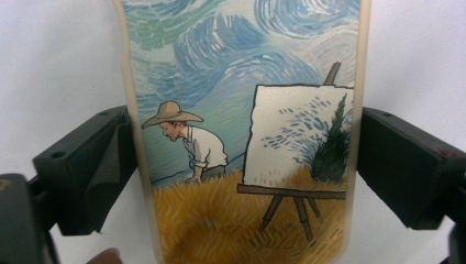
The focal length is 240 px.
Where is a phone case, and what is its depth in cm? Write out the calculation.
Location: (242, 136)
Opposite edges: (134, 132), (358, 132)
Span in pixels = 358 - 134 = 224 px
Physical span ≈ 8.0 cm
Distance = focal length · physical span / span in pixels = 240 · 8.0 / 224 = 8.6 cm
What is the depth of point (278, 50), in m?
0.075
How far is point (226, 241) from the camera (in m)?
0.089
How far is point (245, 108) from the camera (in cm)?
7.8
